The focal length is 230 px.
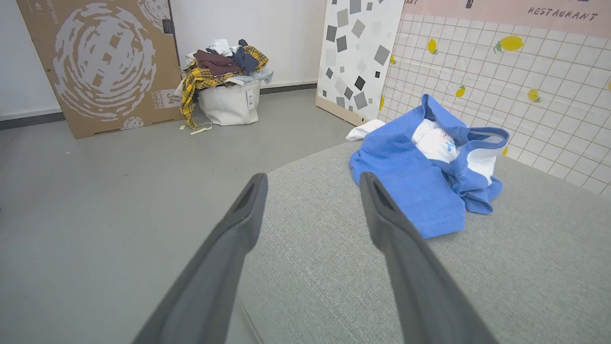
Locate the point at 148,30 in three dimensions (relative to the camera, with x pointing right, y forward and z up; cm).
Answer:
(-74.9, 109.3, 63.7)

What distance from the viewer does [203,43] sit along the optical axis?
4.989ft

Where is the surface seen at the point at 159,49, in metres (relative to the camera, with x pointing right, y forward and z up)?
(-0.735, 1.162, 0.578)

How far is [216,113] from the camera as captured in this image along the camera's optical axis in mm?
1363

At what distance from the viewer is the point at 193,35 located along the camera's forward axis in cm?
147.0

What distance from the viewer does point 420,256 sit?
6.8cm

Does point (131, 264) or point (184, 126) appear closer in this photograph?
point (131, 264)

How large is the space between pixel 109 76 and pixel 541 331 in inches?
62.64

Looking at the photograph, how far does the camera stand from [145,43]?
3.652 feet

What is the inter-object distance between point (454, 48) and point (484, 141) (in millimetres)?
850

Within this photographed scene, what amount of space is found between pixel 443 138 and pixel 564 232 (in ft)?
0.633

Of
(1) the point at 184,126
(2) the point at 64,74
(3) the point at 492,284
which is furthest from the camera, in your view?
(1) the point at 184,126

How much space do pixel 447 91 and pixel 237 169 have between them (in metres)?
0.991

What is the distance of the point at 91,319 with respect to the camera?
0.523 meters

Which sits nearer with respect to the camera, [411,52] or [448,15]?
[448,15]

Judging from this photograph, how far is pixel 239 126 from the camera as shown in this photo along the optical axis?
144.6cm

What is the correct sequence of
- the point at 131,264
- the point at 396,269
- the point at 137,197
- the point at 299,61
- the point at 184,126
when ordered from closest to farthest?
1. the point at 396,269
2. the point at 131,264
3. the point at 137,197
4. the point at 184,126
5. the point at 299,61

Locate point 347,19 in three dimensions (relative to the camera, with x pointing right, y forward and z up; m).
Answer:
(0.243, 1.322, 0.820)

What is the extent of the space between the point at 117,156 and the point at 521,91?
1.713 meters

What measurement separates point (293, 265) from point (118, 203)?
0.888 m

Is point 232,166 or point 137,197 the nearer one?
point 137,197

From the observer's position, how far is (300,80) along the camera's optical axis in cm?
207.8

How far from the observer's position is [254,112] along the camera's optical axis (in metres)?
1.446
